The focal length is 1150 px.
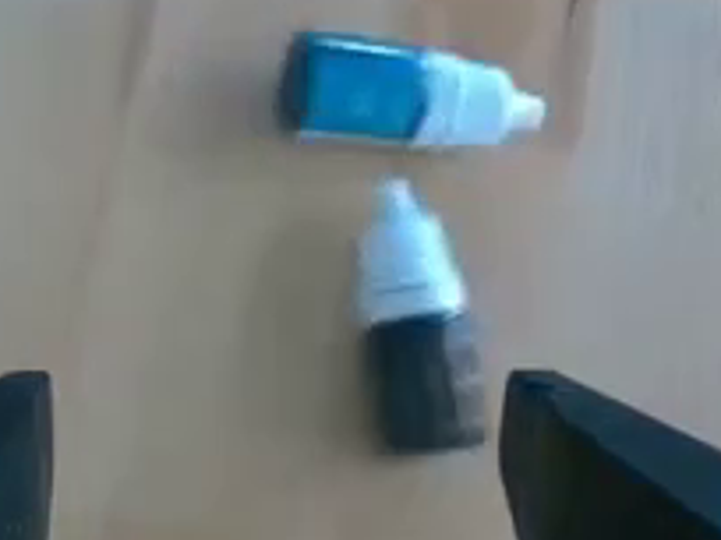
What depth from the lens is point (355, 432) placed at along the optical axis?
0.706 ft

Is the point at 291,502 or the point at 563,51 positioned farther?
the point at 563,51

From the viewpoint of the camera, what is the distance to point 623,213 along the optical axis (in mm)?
244

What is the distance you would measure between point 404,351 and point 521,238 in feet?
0.13

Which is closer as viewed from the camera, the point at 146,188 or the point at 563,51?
the point at 146,188

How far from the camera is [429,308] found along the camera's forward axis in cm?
21.4

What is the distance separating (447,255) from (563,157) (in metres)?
0.04

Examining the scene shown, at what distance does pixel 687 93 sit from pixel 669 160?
1.6cm

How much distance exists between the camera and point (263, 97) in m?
0.22

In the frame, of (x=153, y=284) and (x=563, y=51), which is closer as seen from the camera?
(x=153, y=284)

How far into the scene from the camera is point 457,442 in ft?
0.71

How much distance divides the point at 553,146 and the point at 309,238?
0.185ft

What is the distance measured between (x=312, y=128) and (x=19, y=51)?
0.187 feet

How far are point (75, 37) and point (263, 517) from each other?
0.315 ft

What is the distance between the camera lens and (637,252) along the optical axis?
24.3 centimetres

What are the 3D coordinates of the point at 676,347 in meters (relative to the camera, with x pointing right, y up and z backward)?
(0.062, -0.015, -0.241)

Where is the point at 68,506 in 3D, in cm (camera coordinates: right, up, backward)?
(-5.1, -4.1, -19.5)

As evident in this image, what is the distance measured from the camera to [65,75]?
8.31 inches

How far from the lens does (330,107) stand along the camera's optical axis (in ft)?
0.69

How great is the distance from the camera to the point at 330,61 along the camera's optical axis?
8.20 inches

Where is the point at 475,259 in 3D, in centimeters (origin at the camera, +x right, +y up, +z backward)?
(2.1, 0.2, -23.1)
